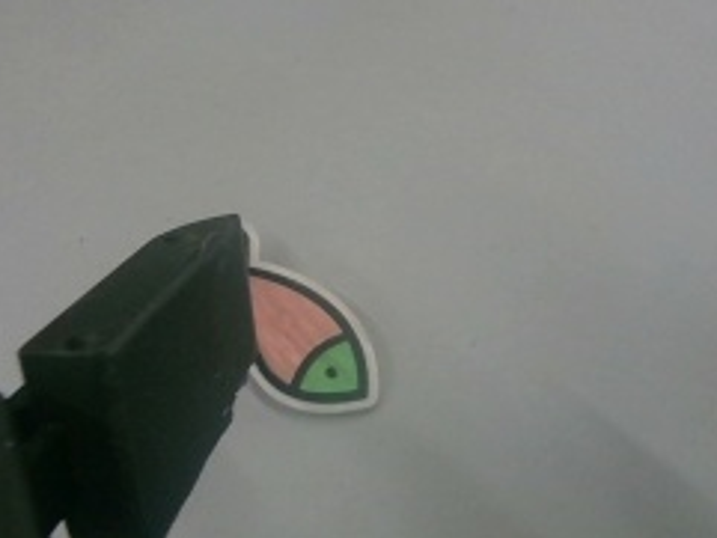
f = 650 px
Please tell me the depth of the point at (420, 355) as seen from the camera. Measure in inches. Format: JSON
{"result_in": 5.7}
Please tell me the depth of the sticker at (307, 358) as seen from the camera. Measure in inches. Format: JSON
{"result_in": 5.6}
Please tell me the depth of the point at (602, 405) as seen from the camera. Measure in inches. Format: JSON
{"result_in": 5.1}
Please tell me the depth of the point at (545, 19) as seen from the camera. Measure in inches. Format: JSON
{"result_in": 9.2}
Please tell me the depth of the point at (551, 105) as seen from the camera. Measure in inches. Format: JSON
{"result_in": 7.8}
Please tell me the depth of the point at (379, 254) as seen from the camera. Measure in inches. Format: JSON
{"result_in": 6.5}
